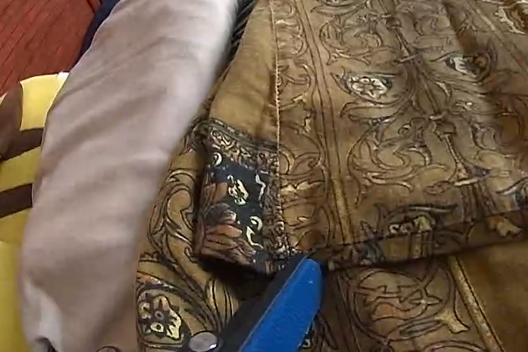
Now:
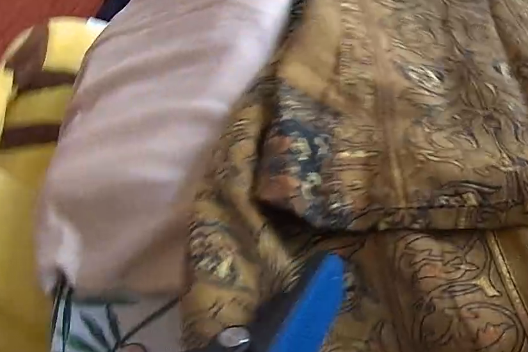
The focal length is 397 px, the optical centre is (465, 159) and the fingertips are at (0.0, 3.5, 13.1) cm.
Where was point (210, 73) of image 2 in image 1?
[148, 122]
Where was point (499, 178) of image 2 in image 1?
[453, 195]
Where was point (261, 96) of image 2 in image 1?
[195, 140]
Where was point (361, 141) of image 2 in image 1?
[304, 171]
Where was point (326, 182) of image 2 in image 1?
[270, 224]
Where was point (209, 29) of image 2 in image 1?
[148, 73]
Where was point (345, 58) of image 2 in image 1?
[280, 82]
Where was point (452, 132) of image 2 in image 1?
[402, 146]
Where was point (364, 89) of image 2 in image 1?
[301, 114]
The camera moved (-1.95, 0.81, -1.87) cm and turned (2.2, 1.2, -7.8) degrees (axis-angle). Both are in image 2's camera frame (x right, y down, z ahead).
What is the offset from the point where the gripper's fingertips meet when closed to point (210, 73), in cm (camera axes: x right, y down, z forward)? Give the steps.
Match in image 1: (148, 122)
Lens distortion: too large to triangulate
Depth by eye ≈ 13.9 cm
Right of the camera ≈ -10.7 cm
Down from the camera ≈ -3.6 cm
Offset = (right, down, depth) − fingertips = (-10.7, -3.6, 13.9) − (0.0, 3.5, 13.1) = (-10.7, -7.1, 0.8) cm
Between the fingers? no
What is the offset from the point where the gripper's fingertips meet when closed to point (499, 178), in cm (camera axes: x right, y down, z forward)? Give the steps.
Match in image 1: (453, 195)
Lens distortion: small
With the camera's turn undone = (453, 195) rotated by (-2.2, -1.2, 7.8) degrees = (439, 208)
Shift in x = 439 − 499 = -60 px
Pixels from centre = 439 − 465 = -26 px
Depth = (focal length × move right − pixels from centre × move ahead) ÷ shift = (397 × (-1.95) − (-26) × (-1.87)) ÷ (-60) = (-774.15 − 48.62) ÷ (-60) = -822.77 ÷ (-60) = 13.7 cm
Right of the camera = (x − centre x) × depth ÷ focal length = (499 − 465) × 13.7 ÷ 397 = 1.2 cm
Down from the camera = (y − centre y) × depth ÷ focal length = (178 − 159) × 13.7 ÷ 397 = 0.7 cm
Offset = (right, down, depth) − fingertips = (1.2, 0.7, 13.7) − (0.0, 3.5, 13.1) = (1.2, -2.8, 0.6) cm
Between the fingers? no
